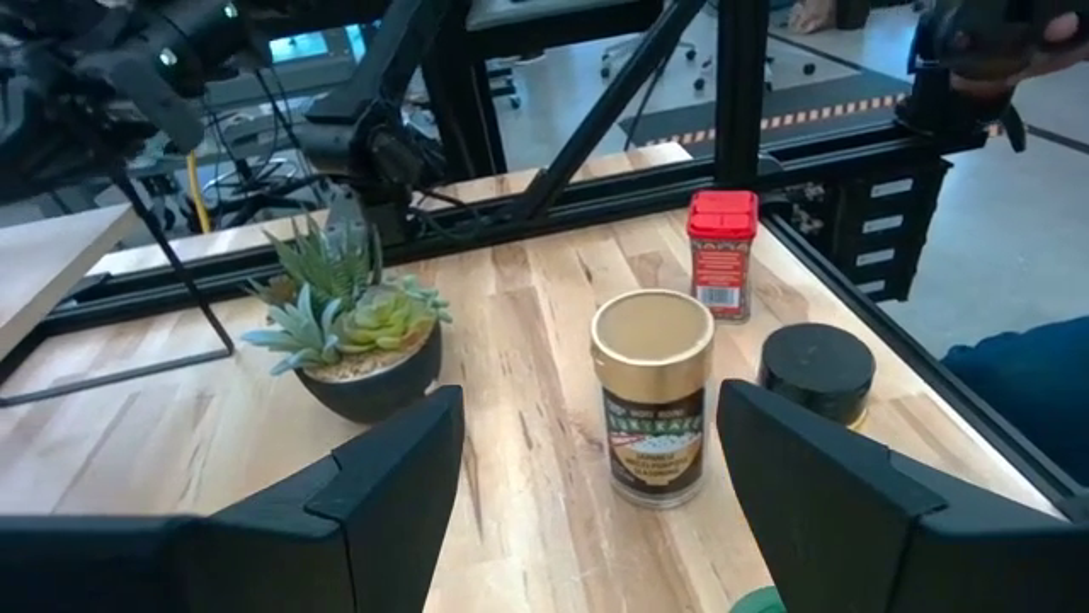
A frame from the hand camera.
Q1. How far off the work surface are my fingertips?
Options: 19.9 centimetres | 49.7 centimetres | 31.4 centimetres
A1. 19.9 centimetres

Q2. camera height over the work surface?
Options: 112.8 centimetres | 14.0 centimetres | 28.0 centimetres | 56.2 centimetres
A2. 28.0 centimetres

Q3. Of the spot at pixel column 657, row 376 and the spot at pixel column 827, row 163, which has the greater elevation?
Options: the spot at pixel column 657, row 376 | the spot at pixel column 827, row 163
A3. the spot at pixel column 657, row 376

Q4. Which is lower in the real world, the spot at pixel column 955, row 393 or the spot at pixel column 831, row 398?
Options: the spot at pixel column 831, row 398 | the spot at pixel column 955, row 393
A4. the spot at pixel column 955, row 393

